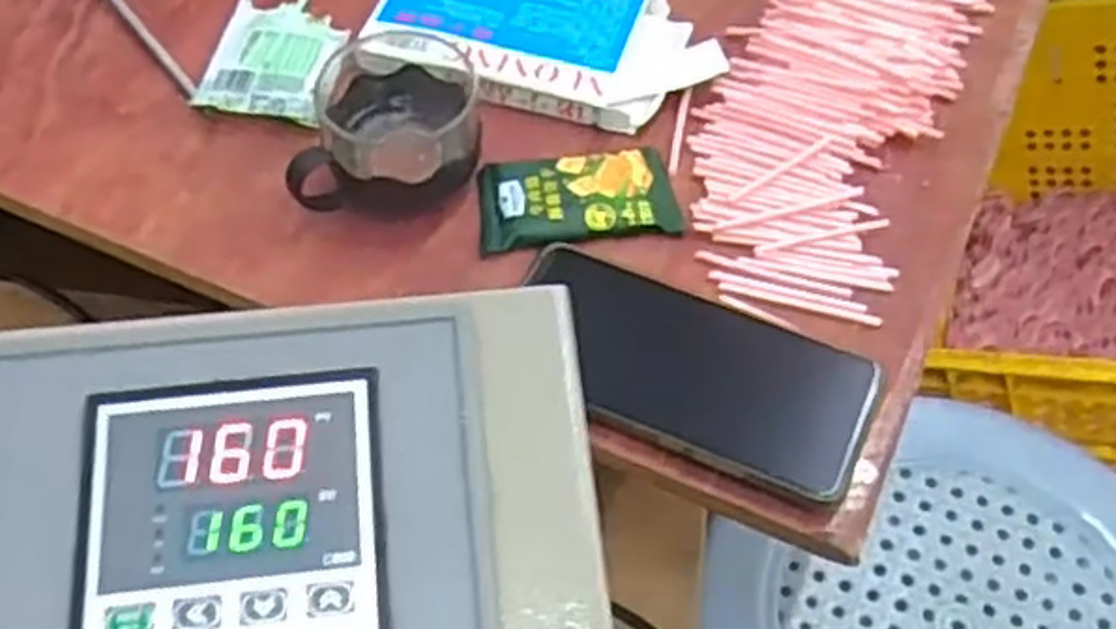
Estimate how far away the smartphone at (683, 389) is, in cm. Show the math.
Opposite edges: (526, 284), (872, 414)
Actual span across the view: about 16.2 cm
Span in pixels = sqrt((872 - 526)^2 + (414 - 284)^2) = 370 px
Focal length: about 1120 px
Distance = focal length * actual span / span in pixels = 1120 * 16.2 / 370 = 49.0 cm
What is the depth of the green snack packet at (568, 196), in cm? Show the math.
Opposite edges: (480, 210), (673, 189)
Actual span across the view: about 9.3 cm
Span in pixels = sqrt((673 - 480)^2 + (210 - 189)^2) = 194 px
Distance = focal length * actual span / span in pixels = 1120 * 9.3 / 194 = 53.7 cm
